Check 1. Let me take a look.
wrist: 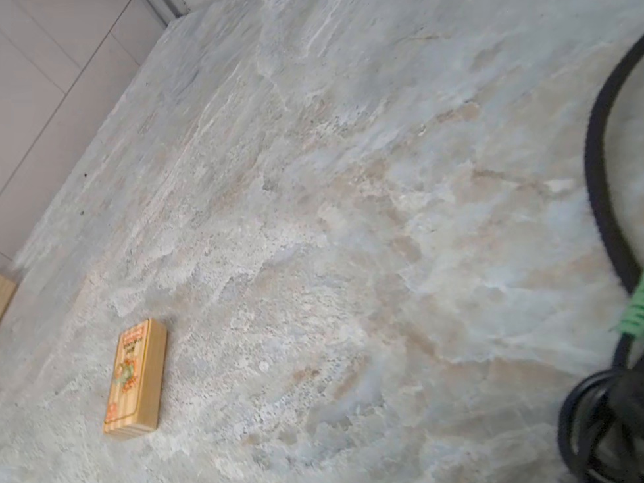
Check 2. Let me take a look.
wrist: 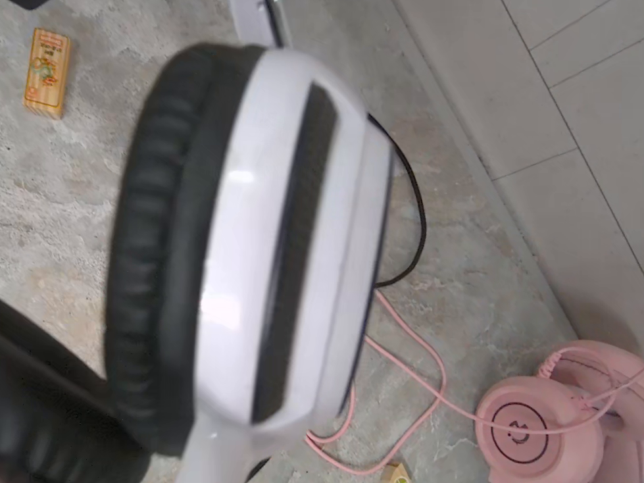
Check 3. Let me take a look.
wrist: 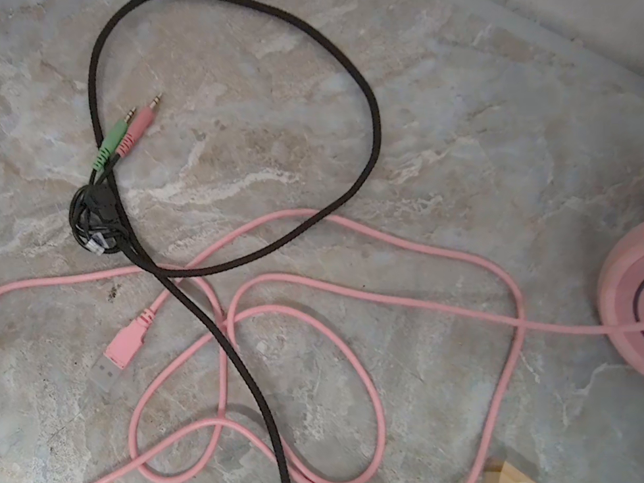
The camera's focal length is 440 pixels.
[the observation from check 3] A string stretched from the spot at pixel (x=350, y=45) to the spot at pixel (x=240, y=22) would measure 7 centimeters.
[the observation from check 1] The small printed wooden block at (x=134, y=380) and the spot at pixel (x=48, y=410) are 11 centimeters apart.
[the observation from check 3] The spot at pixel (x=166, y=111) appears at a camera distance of 28 centimeters.
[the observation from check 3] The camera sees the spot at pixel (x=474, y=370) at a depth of 29 centimeters.
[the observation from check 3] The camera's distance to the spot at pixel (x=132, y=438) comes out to 22 centimeters.
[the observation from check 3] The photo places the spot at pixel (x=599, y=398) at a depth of 31 centimeters.
